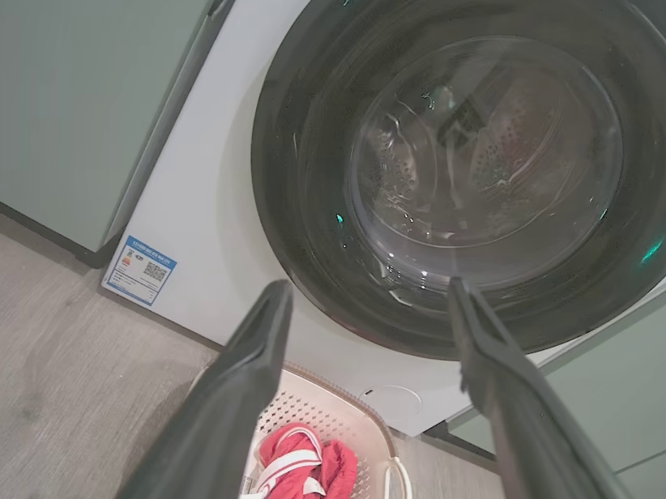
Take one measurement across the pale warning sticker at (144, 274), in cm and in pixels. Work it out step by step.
Actual span ≈ 7.0 cm
Edges: (117, 259), (163, 285)
Span in the image = √((163 - 117)² + (285 - 259)²) = 53 px
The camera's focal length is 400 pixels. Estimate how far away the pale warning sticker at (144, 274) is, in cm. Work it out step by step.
Depth = focal length · actual span / span in the image = 400 · 7.0 / 53 = 52.8 cm
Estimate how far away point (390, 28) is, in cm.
35.4
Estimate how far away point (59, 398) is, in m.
0.487
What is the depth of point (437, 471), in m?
0.801
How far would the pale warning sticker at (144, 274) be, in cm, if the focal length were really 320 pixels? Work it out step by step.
Depth = focal length · actual span / span in the image = 320 · 7.0 / 53 = 42.3 cm
